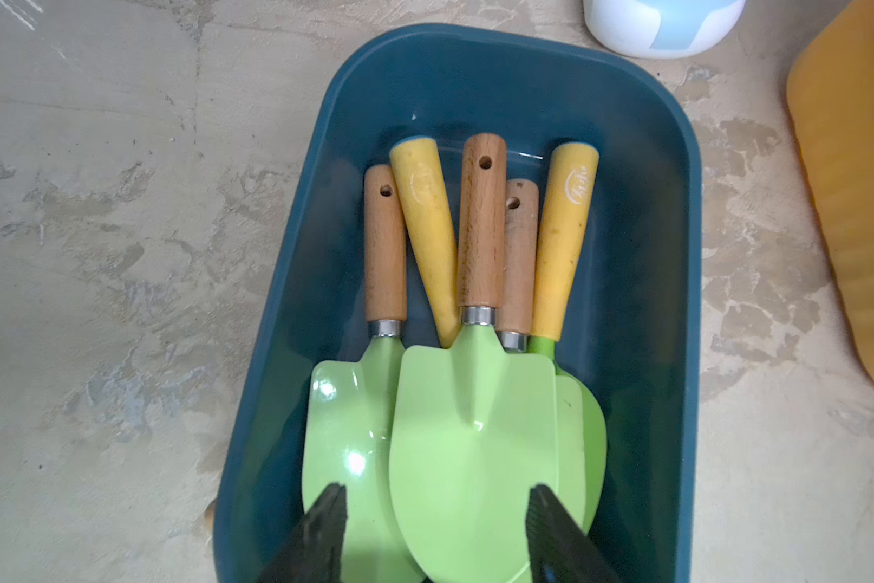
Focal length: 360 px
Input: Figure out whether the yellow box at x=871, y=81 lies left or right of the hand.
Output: Right
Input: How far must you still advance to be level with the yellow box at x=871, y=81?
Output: 5.7 inches
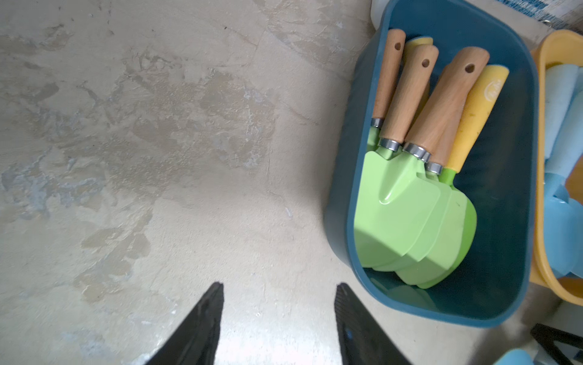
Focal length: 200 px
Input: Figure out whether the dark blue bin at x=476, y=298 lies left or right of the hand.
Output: Right
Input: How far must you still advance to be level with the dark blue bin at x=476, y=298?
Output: 1.8 inches
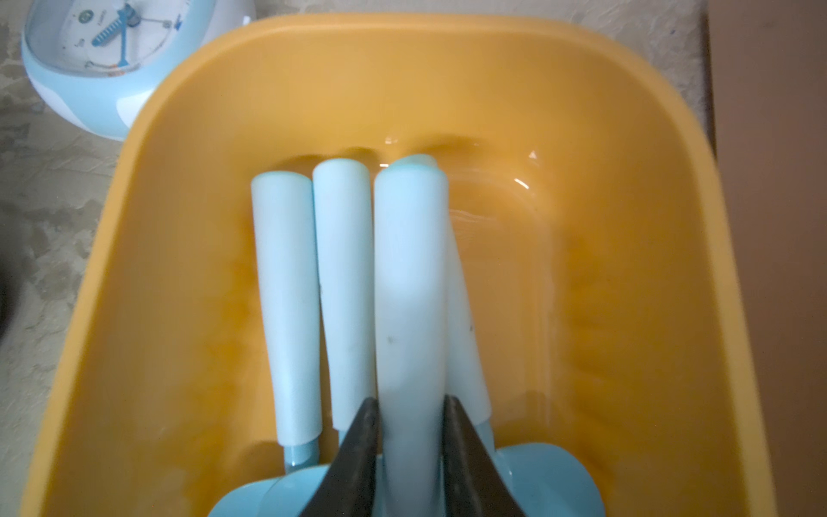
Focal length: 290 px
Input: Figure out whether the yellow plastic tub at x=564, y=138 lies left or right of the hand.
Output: Right
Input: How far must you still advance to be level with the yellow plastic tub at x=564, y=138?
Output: 2.4 inches
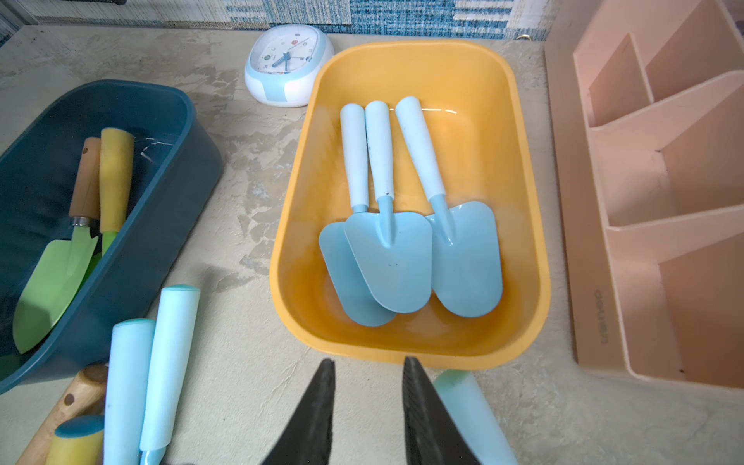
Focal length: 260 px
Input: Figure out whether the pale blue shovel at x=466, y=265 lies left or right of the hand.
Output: Right
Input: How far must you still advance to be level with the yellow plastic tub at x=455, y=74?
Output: 8.8 inches
